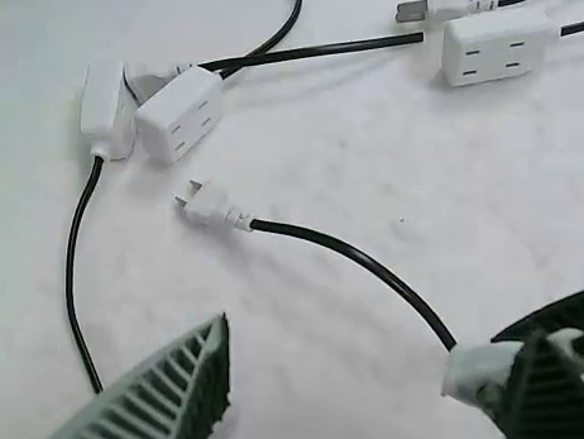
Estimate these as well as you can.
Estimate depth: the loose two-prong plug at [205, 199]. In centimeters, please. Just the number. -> 28.4
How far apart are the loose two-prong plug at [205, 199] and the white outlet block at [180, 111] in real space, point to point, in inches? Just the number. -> 1.9
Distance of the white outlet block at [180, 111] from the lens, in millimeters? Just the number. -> 291
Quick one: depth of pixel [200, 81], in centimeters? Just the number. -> 30.1
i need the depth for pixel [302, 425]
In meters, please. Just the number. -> 0.231
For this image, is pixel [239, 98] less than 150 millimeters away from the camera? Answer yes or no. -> no
